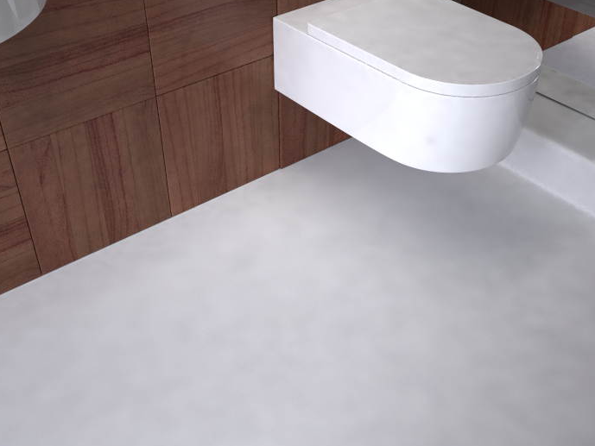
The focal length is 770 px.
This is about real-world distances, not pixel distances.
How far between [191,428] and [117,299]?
36cm

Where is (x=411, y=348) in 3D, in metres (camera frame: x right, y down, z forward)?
(0.22, 0.24, 1.46)

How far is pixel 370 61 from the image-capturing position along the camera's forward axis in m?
1.47

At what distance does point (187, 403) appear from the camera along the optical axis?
136cm

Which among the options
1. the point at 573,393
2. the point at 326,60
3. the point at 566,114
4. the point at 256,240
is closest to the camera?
the point at 573,393

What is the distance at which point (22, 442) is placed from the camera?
1.29m

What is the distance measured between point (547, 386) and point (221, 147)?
0.86 m

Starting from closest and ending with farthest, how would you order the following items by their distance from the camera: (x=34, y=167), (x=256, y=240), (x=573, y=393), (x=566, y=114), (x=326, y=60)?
(x=573, y=393) < (x=34, y=167) < (x=326, y=60) < (x=256, y=240) < (x=566, y=114)

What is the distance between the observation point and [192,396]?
4.49 feet

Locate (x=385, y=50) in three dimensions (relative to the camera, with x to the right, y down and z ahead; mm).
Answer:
(170, -334, 1474)

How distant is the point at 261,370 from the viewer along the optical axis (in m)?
1.42

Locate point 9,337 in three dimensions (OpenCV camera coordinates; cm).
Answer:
(-55, 22, 148)

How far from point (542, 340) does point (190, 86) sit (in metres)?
0.88

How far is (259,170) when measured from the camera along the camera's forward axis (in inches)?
73.9

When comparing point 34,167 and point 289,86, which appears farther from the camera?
point 289,86

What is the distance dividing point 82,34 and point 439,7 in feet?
2.46

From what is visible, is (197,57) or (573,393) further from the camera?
(197,57)

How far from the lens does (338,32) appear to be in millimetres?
1538

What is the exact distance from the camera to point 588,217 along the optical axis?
177 centimetres

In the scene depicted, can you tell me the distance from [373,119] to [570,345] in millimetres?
577

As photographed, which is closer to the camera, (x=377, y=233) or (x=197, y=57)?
(x=197, y=57)

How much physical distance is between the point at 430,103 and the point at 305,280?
456 millimetres

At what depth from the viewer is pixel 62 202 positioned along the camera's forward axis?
1553 millimetres
